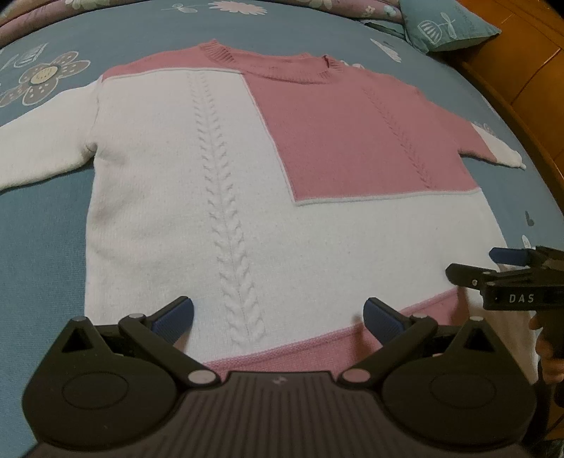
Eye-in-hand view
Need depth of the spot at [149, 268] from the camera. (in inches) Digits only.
5.8
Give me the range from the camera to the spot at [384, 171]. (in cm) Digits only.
24.4
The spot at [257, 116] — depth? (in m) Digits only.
0.237
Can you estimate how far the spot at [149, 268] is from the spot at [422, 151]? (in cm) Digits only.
32.1
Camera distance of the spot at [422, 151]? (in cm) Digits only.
28.5
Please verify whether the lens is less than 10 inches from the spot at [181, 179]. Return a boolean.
True
